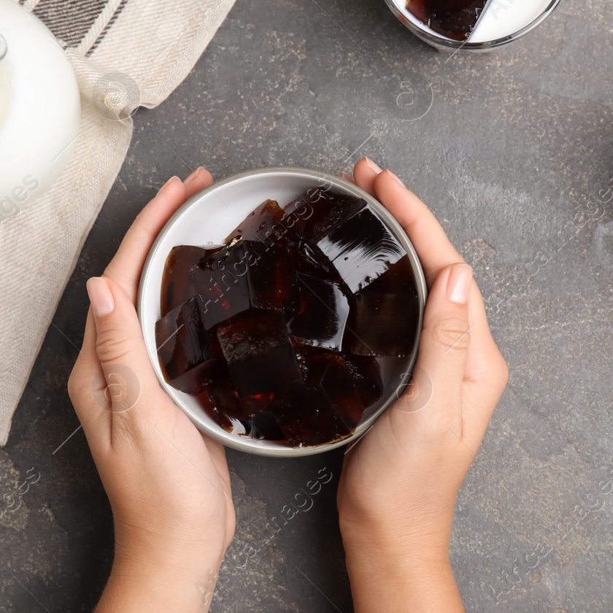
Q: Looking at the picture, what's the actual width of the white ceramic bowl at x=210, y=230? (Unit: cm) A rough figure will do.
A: about 13 cm
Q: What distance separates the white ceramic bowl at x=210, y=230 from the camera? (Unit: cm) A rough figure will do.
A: about 43 cm
